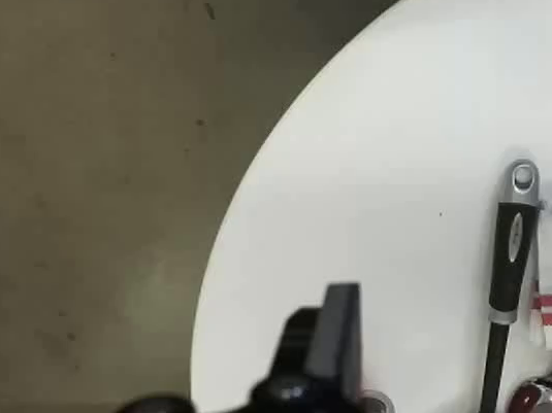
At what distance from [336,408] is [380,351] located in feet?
1.788

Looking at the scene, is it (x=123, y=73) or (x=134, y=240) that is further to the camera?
(x=134, y=240)

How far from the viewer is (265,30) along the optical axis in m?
1.368

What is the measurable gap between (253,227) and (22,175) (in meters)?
1.069

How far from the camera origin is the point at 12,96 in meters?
1.535

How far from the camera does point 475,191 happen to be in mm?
573

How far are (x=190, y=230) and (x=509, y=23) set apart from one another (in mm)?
1072

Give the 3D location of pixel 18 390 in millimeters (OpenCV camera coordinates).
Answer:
(-548, 404, 1777)

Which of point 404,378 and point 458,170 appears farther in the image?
point 404,378

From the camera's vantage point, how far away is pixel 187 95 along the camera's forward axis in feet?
4.747

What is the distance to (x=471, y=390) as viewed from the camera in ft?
2.074

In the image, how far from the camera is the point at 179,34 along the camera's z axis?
141.4 cm

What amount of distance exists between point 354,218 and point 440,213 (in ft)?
0.226

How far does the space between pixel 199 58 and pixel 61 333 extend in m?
0.676

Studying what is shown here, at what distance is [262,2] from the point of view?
4.442 ft

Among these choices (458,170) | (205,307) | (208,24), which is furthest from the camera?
(208,24)

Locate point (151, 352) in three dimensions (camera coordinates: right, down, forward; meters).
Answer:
(-0.253, 0.307, 1.651)

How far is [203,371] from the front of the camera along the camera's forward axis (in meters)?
0.685

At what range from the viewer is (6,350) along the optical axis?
174.6 centimetres

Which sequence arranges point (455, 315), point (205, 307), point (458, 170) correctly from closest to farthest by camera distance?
1. point (458, 170)
2. point (455, 315)
3. point (205, 307)

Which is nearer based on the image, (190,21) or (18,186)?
(190,21)

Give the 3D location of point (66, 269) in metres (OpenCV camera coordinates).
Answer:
(-0.413, 0.129, 1.639)

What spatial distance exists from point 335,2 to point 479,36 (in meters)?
0.814
